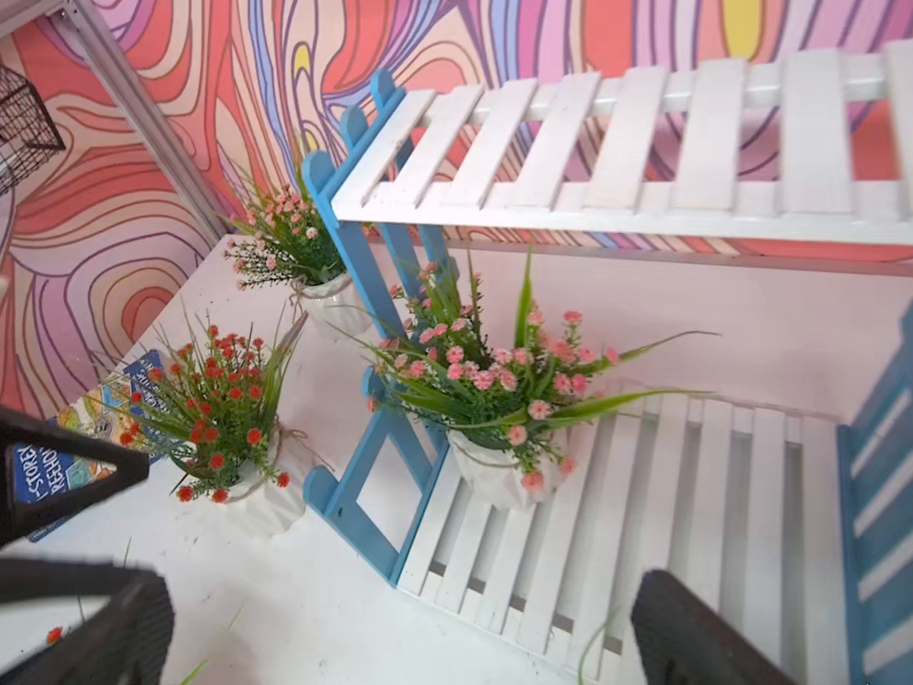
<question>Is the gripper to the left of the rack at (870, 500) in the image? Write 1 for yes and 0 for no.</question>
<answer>1</answer>
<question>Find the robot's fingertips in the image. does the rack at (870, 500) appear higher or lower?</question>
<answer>higher</answer>
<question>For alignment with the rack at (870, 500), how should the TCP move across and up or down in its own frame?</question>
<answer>right 28.5 centimetres; down 14.0 centimetres</answer>
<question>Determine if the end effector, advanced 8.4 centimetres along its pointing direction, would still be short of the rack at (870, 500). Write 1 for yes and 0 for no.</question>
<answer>1</answer>
